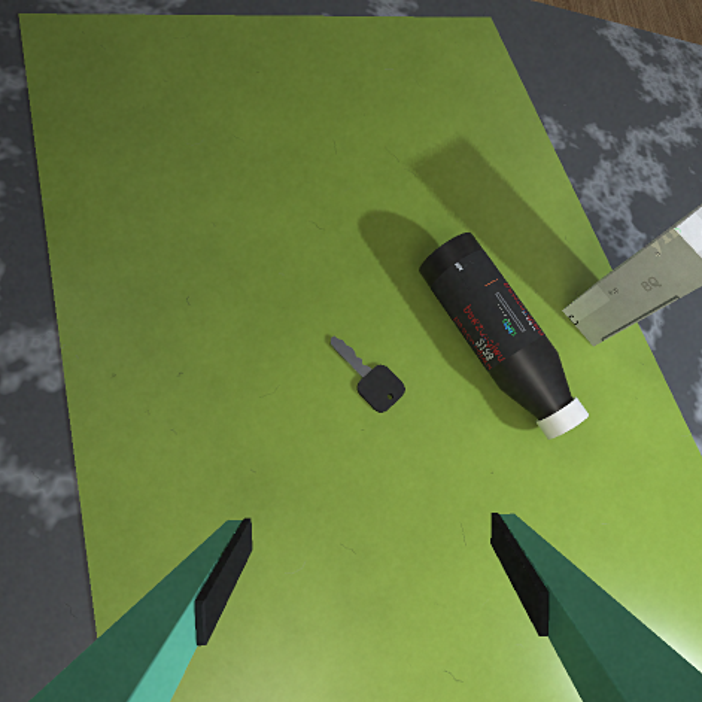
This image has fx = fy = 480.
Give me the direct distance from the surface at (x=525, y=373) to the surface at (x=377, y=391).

roughly 3.6 in

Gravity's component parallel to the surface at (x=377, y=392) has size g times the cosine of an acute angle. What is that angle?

roughly 90°

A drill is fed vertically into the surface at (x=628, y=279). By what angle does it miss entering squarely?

roughly 90°

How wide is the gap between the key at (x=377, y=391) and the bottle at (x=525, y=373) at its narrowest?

roughly 2.0 in

